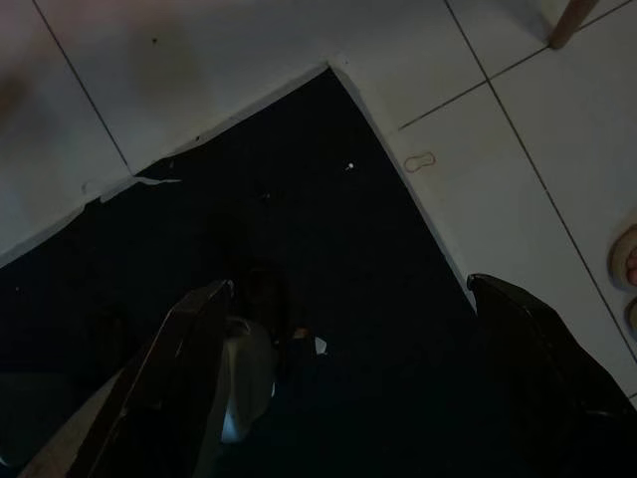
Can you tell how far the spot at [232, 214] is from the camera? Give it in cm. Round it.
That's 62 centimetres.
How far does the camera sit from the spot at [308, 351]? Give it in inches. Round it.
About 24 inches.
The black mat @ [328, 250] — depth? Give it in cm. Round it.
61 centimetres.
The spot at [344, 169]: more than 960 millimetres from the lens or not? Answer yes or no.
no
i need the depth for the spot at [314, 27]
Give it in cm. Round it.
Around 62 centimetres.
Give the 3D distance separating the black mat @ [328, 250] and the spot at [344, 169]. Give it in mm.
Looks like 126 millimetres.
